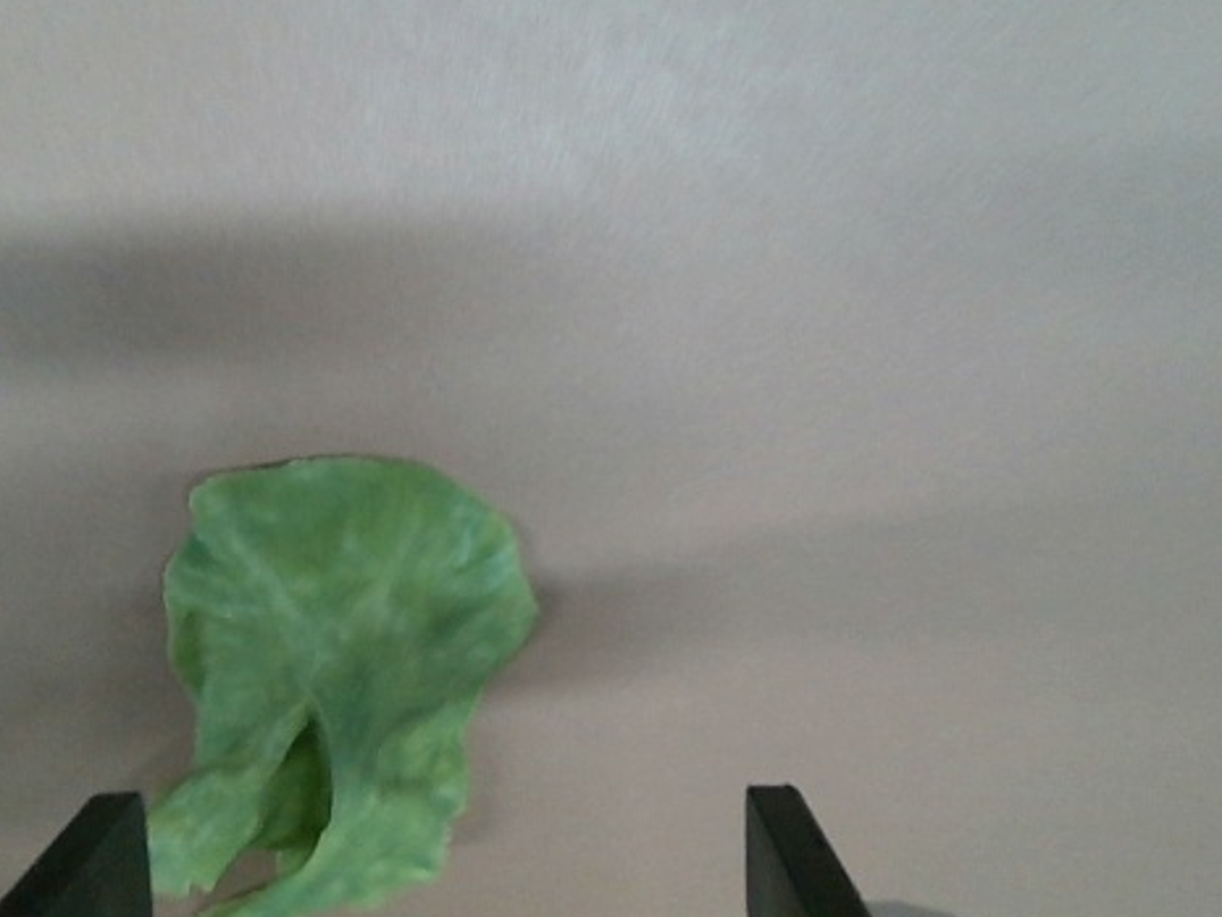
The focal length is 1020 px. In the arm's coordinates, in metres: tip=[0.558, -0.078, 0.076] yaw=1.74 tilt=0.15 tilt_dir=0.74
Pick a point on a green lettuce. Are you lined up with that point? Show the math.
Green lettuce: at (348, 597)
Spot straight below the gripper: (439, 605)
Gap right in the image: about -0.021 m
Gap up in the image: about 0.004 m
Image right, in the arm's axes = (cos(yaw), sin(yaw)) = (cos(1.74), sin(1.74)) = (-0.168, 0.986)
Image up, in the arm's axes = (-sin(yaw), cos(yaw)) = (-0.986, -0.168)
Move = gap right * image right + gap up * image up = -0.021 * (-0.168, 0.986) + 0.004 * (-0.986, -0.168) = (0.000, -0.021) m
Target = tip + move = (0.558, -0.078) + (0.000, -0.021) = (0.558, -0.099) m
Length of the move = sqrt(0.000^2 + (-0.021)^2) = 0.021 m
Lined up (within 0.02 m)? 0.021 >= 0.02, so no
